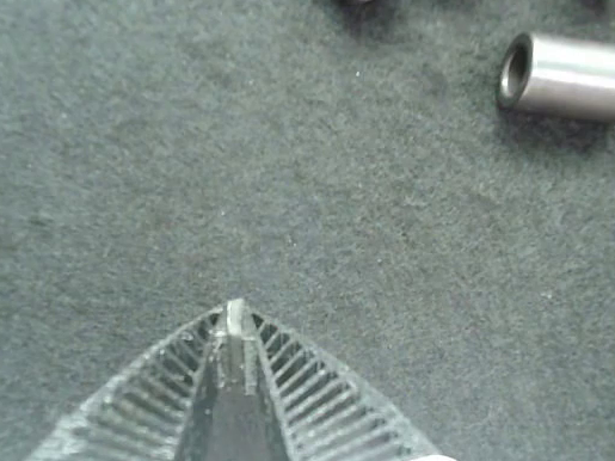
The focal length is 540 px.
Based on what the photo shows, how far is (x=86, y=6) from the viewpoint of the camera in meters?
0.122

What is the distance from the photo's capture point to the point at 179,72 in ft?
0.409

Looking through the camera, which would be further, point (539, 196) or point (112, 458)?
point (539, 196)

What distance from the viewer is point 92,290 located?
4.75 inches

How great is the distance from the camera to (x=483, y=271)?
132 millimetres

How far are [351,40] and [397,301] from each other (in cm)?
6.3

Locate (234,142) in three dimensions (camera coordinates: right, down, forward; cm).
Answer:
(-1.7, -2.0, 12.6)

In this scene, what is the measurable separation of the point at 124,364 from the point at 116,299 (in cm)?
1.5

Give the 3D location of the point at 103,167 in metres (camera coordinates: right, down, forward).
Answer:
(-0.046, -0.014, 0.122)

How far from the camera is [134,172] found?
123 mm

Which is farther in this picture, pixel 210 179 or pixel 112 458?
pixel 210 179

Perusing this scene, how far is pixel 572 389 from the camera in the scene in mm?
135

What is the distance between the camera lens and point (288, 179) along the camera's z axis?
0.127 metres

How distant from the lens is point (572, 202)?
0.449 ft

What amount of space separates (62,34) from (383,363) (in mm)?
105

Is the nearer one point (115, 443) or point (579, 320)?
point (115, 443)

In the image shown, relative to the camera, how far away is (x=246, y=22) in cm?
12.7

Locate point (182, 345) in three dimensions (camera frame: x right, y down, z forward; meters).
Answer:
(-0.026, 0.024, 0.111)

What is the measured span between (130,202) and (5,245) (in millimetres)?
29

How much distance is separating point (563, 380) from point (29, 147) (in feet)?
0.451

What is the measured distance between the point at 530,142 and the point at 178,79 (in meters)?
0.086
